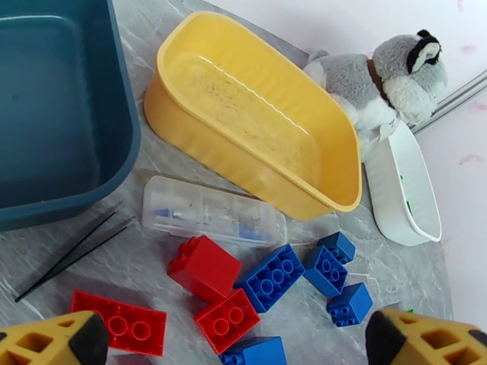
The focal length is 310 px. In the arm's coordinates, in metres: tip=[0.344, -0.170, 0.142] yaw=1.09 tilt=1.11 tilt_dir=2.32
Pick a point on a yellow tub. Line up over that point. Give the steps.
Yellow tub: pixel (174, 114)
Where the gripper would land: (140, 331)
Error right in the image ≈ -0.004 m
Error up in the image ≈ 0.157 m
Image right, in the arm's axes = (cos(yaw), sin(yaw)) = (cos(1.09), sin(1.09)) = (0.462, 0.887)
Image up, in the arm's axes = (-sin(yaw), cos(yaw)) = (-0.887, 0.462)
Move = error right × image right + error up × image up = -0.004 × (0.462, 0.887) + 0.157 × (-0.887, 0.462) = (-0.141, 0.069) m
New position = tip + move = (0.344, -0.170) + (-0.141, 0.069) = (0.203, -0.101) m
Distance to move = √((-0.141)² + 0.069²) = 0.157 m
Lined up already (within 0.02 m)? 0.157 ≥ 0.02, so no
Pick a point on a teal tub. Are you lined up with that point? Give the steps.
Teal tub: pixel (120, 134)
Where the gripper would land: (140, 331)
Error right in the image ≈ -0.040 m
Error up in the image ≈ 0.121 m
Image right, in the arm's axes = (cos(yaw), sin(yaw)) = (cos(1.09), sin(1.09)) = (0.462, 0.887)
Image up, in the arm's axes = (-sin(yaw), cos(yaw)) = (-0.887, 0.462)
Move = error right × image right + error up × image up = -0.040 × (0.462, 0.887) + 0.121 × (-0.887, 0.462) = (-0.126, 0.020) m
New position = tip + move = (0.344, -0.170) + (-0.126, 0.020) = (0.218, -0.150) m
Distance to move = √((-0.126)² + 0.020²) = 0.128 m
Lined up (within 0.02 m)? 0.128 ≥ 0.02, so no
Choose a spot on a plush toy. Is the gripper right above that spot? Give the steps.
Plush toy: pixel (386, 77)
Where the gripper would land: (140, 331)
Error right in the image ≈ 0.216 m
Error up in the image ≈ 0.274 m
Image right, in the arm's axes = (cos(yaw), sin(yaw)) = (cos(1.09), sin(1.09)) = (0.462, 0.887)
Image up, in the arm's axes = (-sin(yaw), cos(yaw)) = (-0.887, 0.462)
Move = error right × image right + error up × image up = 0.216 × (0.462, 0.887) + 0.274 × (-0.887, 0.462) = (-0.143, 0.318) m
New position = tip + move = (0.344, -0.170) + (-0.143, 0.318) = (0.201, 0.148) m
Distance to move = √((-0.143)² + 0.318²) = 0.349 m
Lined up (within 0.02 m)? 0.349 ≥ 0.02, so no
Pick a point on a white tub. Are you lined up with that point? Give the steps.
White tub: pixel (401, 193)
Where the gripper would land: (140, 331)
Error right in the image ≈ 0.319 m
Error up in the image ≈ 0.174 m
Image right, in the arm's axes = (cos(yaw), sin(yaw)) = (cos(1.09), sin(1.09)) = (0.462, 0.887)
Image up, in the arm's axes = (-sin(yaw), cos(yaw)) = (-0.887, 0.462)
Move = error right × image right + error up × image up = 0.319 × (0.462, 0.887) + 0.174 × (-0.887, 0.462) = (-0.007, 0.363) m
New position = tip + move = (0.344, -0.170) + (-0.007, 0.363) = (0.337, 0.193) m
Distance to move = √((-0.007)² + 0.363²) = 0.363 m
Lined up (within 0.02 m)? 0.363 ≥ 0.02, so no
